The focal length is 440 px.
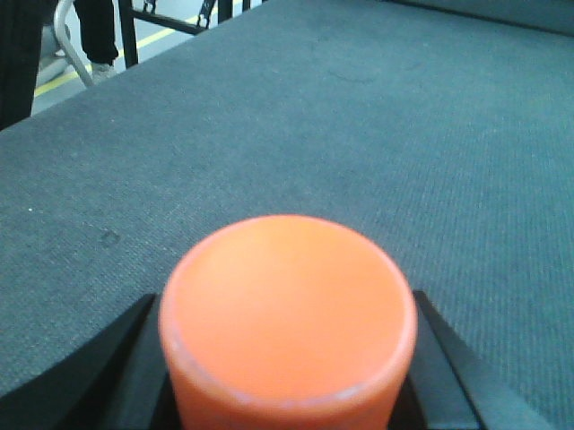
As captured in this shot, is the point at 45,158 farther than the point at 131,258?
Yes

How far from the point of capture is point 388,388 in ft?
0.221

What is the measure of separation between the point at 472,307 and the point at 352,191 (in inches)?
3.76

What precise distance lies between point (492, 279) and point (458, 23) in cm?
49.4

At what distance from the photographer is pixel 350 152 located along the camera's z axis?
31.5 cm

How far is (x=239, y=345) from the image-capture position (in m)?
0.070

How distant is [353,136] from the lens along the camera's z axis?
335 millimetres

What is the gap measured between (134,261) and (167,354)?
0.498 feet

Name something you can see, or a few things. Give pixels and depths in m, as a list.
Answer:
- plain orange cylinder [287,313]: 0.075 m

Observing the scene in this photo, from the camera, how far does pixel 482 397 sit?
70 mm

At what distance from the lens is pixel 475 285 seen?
23.3 cm

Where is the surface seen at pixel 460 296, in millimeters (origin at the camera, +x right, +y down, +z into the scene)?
(90, 50, 225)

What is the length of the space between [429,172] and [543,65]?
0.300 metres

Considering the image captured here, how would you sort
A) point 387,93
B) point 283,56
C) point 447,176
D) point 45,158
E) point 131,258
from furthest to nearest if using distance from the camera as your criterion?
point 283,56 → point 387,93 → point 447,176 → point 45,158 → point 131,258

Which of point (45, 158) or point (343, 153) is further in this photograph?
point (343, 153)

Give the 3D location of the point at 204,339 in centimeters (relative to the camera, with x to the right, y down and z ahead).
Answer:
(-1.2, 2.3, 7.0)

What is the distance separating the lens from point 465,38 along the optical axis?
0.565 metres

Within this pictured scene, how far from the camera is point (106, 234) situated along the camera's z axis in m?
0.226
